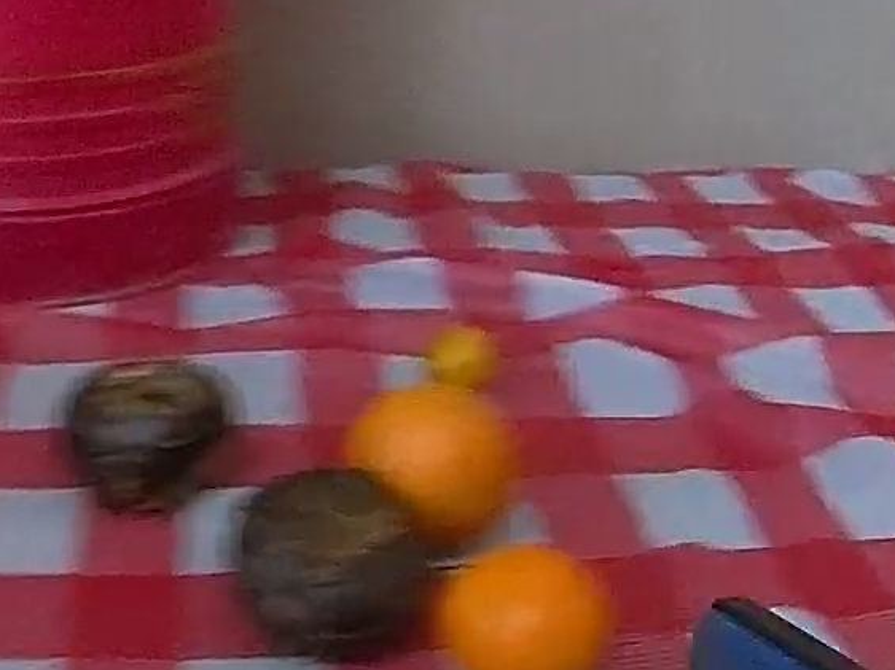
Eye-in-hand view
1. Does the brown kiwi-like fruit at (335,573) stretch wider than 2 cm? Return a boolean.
True
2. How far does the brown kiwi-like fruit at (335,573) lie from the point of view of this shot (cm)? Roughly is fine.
24
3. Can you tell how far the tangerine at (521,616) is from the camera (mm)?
219
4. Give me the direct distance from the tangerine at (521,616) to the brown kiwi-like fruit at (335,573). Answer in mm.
40
